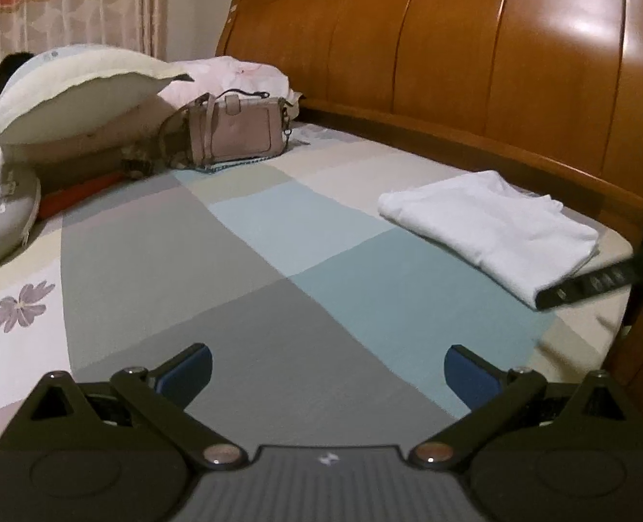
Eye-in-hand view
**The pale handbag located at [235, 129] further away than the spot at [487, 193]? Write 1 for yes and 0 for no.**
1

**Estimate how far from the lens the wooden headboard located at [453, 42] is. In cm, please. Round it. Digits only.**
64

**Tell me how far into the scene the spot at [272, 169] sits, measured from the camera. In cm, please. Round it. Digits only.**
68

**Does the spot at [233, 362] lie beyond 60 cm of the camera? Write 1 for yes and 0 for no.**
0

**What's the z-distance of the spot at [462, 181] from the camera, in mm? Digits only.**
520

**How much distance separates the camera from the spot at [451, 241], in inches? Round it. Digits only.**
16

